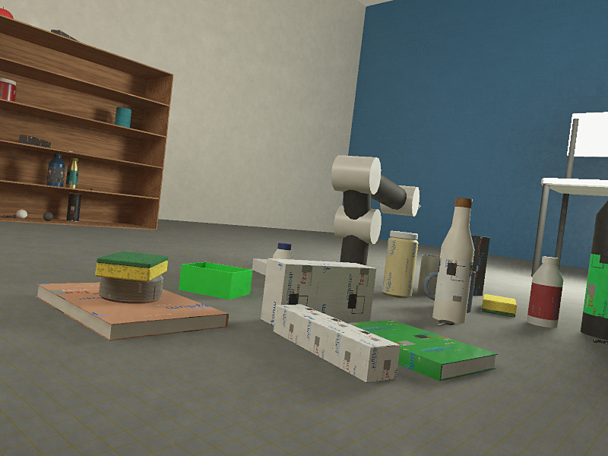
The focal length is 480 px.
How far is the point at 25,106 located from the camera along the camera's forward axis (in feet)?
6.330

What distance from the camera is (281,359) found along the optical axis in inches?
21.42

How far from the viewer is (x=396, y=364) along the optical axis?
1.707ft

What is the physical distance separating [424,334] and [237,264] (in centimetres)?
80.7

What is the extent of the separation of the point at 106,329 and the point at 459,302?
0.611 m

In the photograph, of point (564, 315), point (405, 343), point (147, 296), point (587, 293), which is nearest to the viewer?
point (405, 343)

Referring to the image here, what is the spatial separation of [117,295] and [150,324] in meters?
0.097

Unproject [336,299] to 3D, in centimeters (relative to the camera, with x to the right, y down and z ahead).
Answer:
(4.9, 10.9, 73.4)

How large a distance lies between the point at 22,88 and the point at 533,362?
7.411 ft

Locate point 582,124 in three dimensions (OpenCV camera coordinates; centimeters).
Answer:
(143.4, -53.4, 246.8)

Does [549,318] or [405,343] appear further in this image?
[549,318]

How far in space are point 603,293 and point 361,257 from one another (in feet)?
1.663

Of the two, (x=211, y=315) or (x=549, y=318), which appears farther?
(x=549, y=318)

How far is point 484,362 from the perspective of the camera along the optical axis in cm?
59.5

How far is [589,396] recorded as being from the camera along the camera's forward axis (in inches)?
21.36

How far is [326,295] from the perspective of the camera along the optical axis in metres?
0.724

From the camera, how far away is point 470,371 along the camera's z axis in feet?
1.893

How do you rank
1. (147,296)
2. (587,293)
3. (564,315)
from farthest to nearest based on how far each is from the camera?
(564,315), (587,293), (147,296)

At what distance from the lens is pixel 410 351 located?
0.571 meters

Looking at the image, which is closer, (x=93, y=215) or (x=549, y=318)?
(x=549, y=318)

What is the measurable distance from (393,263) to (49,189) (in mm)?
1805

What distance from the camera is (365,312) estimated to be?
2.522 ft

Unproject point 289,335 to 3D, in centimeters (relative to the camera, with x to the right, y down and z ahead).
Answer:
(-1.8, 14.1, 62.7)
